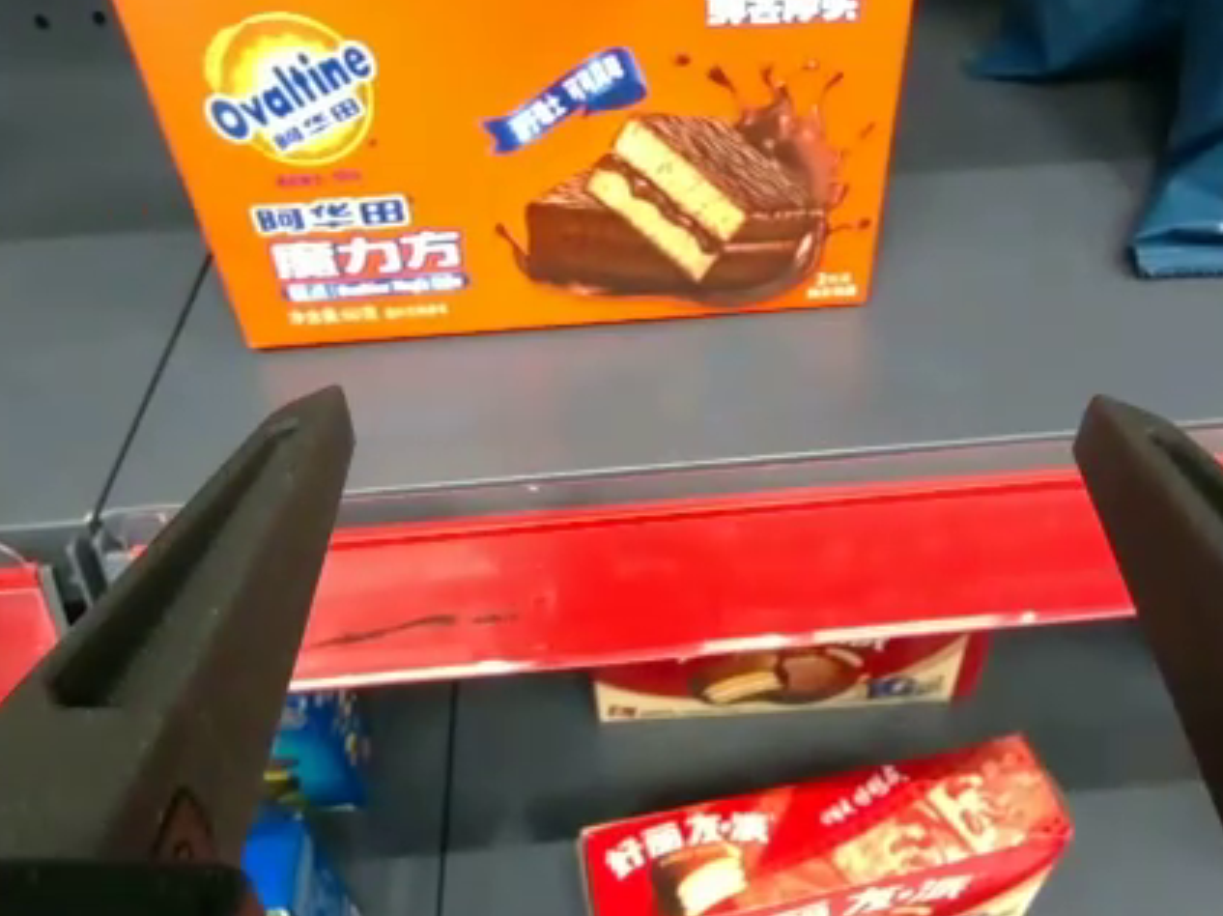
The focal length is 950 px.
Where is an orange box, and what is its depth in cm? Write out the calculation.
Pixel: (517, 134)
Edges: (166, 139), (891, 139)
Size in pixels = 891 - 166 = 725 px
Physical size ≈ 17.1 cm
Depth = focal length * physical size / size in pixels = 950 * 17.1 / 725 = 22.4 cm
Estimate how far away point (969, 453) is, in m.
0.224
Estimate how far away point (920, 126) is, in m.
0.344
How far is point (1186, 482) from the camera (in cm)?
10.1
